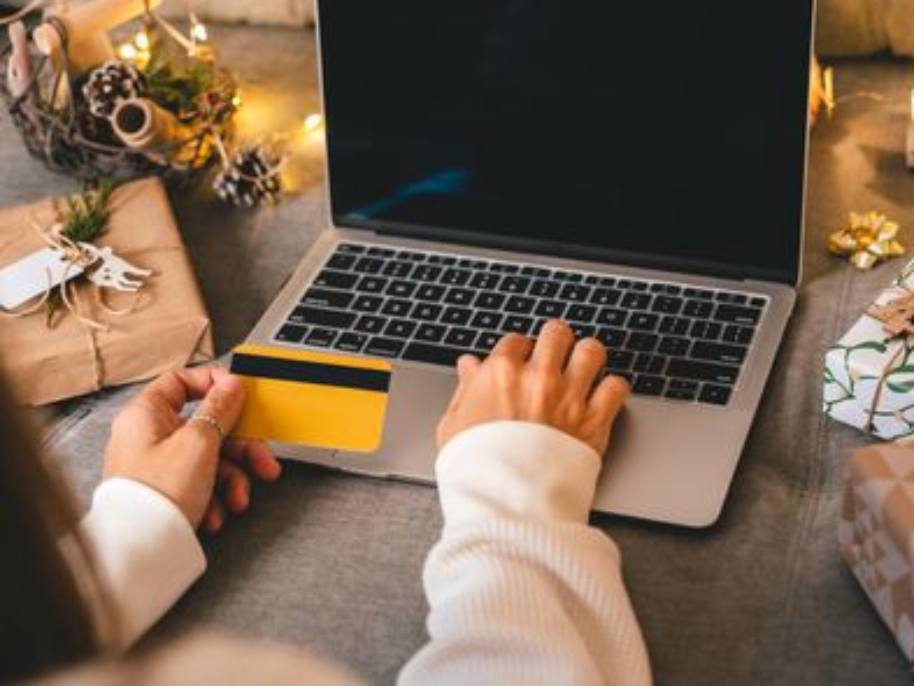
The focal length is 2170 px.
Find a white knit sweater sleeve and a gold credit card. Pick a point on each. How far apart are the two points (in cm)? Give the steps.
White knit sweater sleeve: pixel (140, 552), depth ≈ 105.2 cm
Gold credit card: pixel (312, 396), depth ≈ 114.6 cm
Gap in the image plane ≈ 10.0 cm
Depth gap = 114.6 - 105.2 = 9.4 cm
Total distance = √(gap in the image plane² + depth gap²) = √(10.0² + 9.4²) = 13.7 cm
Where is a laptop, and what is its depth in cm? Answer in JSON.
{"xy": [559, 177], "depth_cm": 125.0}
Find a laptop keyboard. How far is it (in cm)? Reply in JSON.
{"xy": [522, 303], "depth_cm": 122.4}
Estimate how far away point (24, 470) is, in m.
0.765
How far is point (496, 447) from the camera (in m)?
1.086
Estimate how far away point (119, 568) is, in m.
1.043
